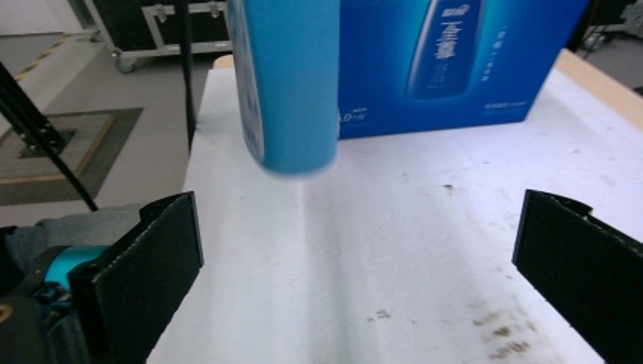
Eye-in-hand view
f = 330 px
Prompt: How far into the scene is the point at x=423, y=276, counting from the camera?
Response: approximately 0.253 meters

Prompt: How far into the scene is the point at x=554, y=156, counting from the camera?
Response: approximately 0.342 meters

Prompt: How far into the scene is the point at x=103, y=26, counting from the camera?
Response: approximately 1.746 meters

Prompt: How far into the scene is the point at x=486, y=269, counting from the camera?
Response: approximately 0.255 meters

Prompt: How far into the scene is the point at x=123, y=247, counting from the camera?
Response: approximately 0.066 meters

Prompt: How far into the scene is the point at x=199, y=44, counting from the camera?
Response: approximately 1.850 meters

